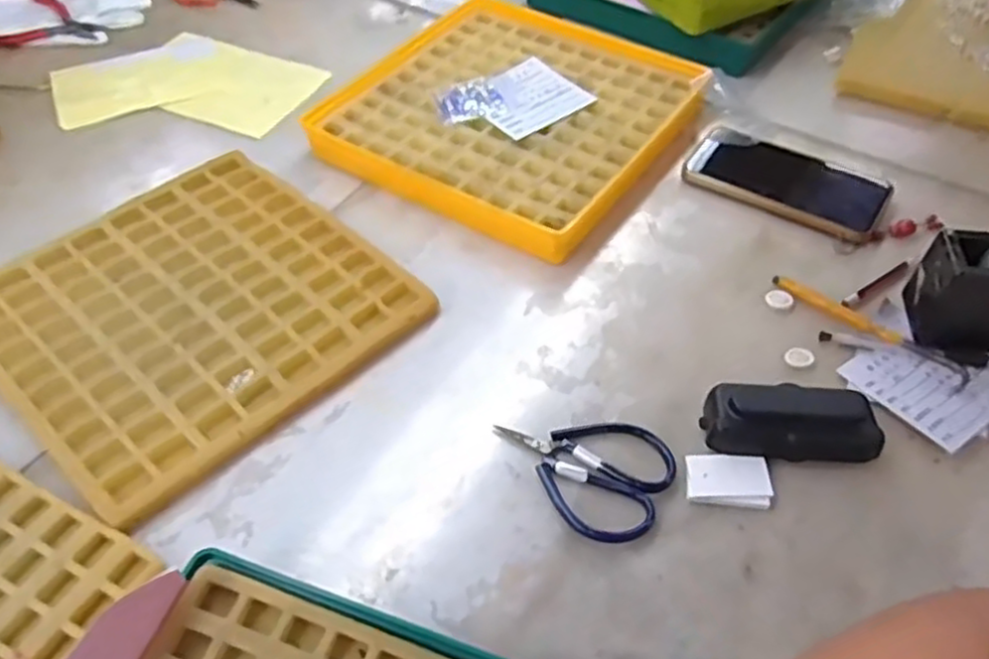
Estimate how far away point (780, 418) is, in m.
0.45
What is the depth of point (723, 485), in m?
0.45
